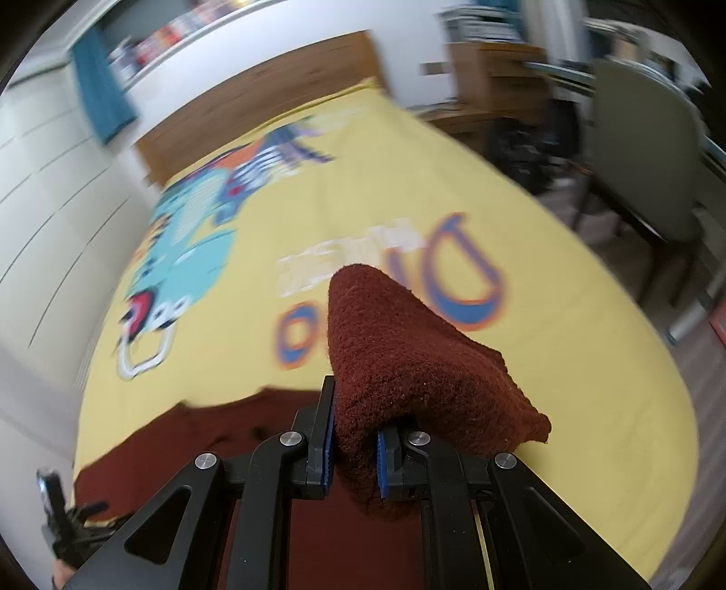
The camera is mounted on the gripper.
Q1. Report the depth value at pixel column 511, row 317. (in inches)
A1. 13.1 inches

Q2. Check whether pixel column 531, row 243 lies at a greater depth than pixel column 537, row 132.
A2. no

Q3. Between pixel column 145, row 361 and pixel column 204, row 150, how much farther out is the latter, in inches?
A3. 30.2 inches

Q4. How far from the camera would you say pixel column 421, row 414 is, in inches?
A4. 3.4 inches

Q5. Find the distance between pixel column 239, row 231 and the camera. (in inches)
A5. 26.7 inches

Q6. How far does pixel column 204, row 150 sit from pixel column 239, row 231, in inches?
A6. 43.1 inches

